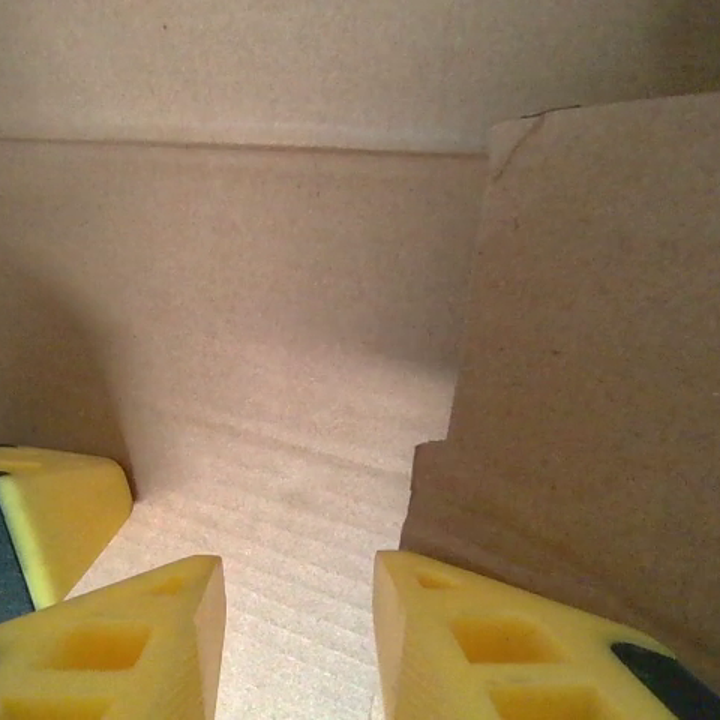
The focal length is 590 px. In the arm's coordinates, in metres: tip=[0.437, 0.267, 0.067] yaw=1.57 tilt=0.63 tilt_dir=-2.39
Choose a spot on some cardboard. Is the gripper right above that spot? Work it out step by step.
Cardboard: pixel (414, 75)
Going straight down, the gripper lands at: (394, 509)
Error right in the image ≈ 0.008 m
Error up in the image ≈ 0.096 m
Image right, in the arm's axes = (cos(yaw), sin(yaw)) = (cos(1.57), sin(1.57)) = (0.001, 1.000)
Image up, in the arm's axes = (-sin(yaw), cos(yaw)) = (-1.000, 0.001)
Move = error right × image right + error up × image up = 0.008 × (0.001, 1.000) + 0.096 × (-1.000, 0.001) = (-0.096, 0.008) m
Target = tip + move = (0.437, 0.267) + (-0.096, 0.008) = (0.341, 0.275) m
Length of the move = √((-0.096)² + 0.008²) = 0.096 m
Lined up (within 0.02 m)? 0.096 ≥ 0.02, so no
